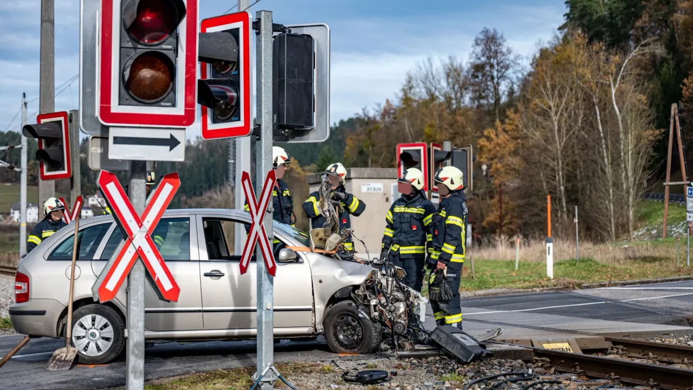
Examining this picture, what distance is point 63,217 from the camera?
1335 centimetres

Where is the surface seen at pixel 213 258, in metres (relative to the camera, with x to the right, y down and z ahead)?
(-1.55, 0.74, 9.34)

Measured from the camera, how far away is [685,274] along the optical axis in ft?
74.1

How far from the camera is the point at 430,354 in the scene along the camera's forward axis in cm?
902

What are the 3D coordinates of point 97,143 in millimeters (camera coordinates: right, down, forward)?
(-1716, -356, 5507)

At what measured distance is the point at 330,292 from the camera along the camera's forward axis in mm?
9368

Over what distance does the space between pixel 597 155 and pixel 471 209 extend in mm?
14669

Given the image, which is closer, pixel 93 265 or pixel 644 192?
pixel 93 265

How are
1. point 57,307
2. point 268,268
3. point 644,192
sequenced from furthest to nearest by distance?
point 644,192, point 57,307, point 268,268

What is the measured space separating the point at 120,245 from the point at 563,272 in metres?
18.9

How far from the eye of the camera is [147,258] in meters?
4.88

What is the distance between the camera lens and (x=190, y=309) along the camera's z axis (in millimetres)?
9091

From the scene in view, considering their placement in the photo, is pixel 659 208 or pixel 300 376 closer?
pixel 300 376

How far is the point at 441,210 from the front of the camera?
9990 mm

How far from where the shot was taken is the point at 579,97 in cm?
5432

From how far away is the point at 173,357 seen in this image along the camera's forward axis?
9.73 metres

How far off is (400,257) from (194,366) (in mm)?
3098

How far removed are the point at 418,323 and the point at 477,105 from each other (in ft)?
202

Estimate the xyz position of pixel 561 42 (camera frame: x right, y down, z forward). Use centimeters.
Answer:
(1753, -1246, 6534)

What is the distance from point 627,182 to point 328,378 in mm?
45772

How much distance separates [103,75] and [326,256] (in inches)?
200

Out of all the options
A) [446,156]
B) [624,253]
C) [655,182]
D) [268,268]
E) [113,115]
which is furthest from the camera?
[655,182]

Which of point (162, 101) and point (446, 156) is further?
point (446, 156)
